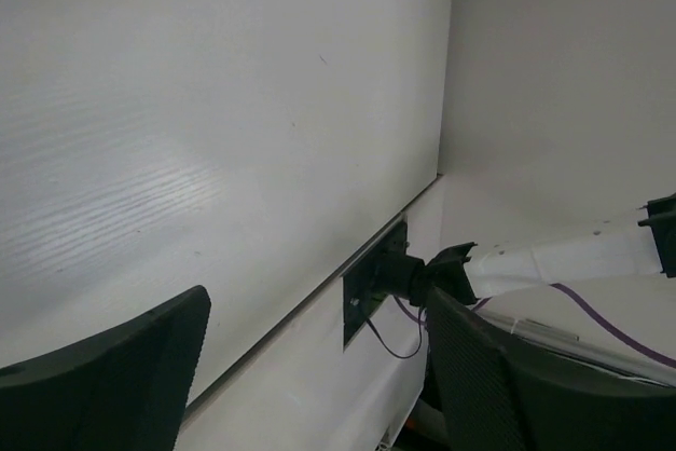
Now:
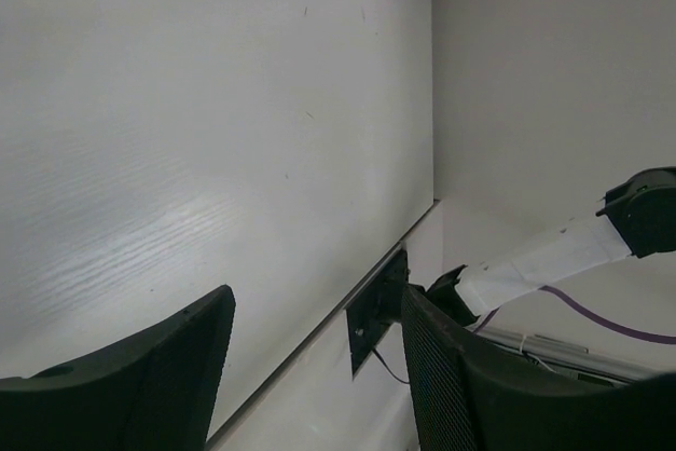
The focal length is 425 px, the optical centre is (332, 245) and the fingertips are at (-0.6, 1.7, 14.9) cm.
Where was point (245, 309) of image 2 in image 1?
[234, 270]
